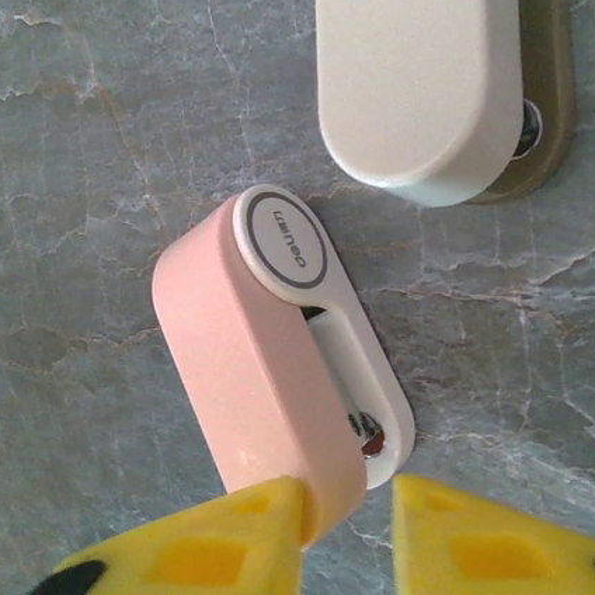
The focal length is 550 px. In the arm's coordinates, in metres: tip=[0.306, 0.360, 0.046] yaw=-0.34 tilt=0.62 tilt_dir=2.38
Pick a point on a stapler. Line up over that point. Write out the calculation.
Stapler: pixel (445, 59)
Spot straight below the gripper: (357, 495)
Offset right in the image ≈ 0.019 m
Offset up in the image ≈ 0.066 m
Image right, in the arm's axes = (cos(yaw), sin(yaw)) = (cos(-0.34), sin(-0.34)) = (0.943, -0.333)
Image up, in the arm's axes = (-sin(yaw), cos(yaw)) = (0.333, 0.943)
Move = offset right * image right + offset up * image up = 0.019 * (0.943, -0.333) + 0.066 * (0.333, 0.943) = (0.040, 0.056) m
Goal = tip + move = (0.306, 0.360) + (0.040, 0.056) = (0.346, 0.416) m
Distance to move = sqrt(0.040^2 + 0.056^2) = 0.069 m
Lined up before the move (within 0.02 m)? 0.069 >= 0.02, so no
